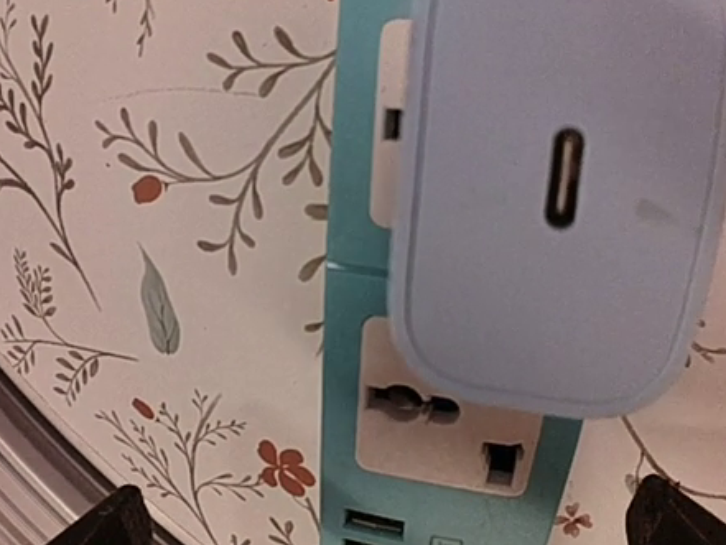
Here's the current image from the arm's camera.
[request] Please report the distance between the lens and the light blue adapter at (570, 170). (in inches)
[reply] 1.6 in
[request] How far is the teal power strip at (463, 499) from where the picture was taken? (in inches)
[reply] 4.1 in
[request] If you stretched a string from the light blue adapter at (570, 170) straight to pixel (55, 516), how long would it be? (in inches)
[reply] 9.9 in
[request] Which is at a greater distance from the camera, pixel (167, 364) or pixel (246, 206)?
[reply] pixel (167, 364)
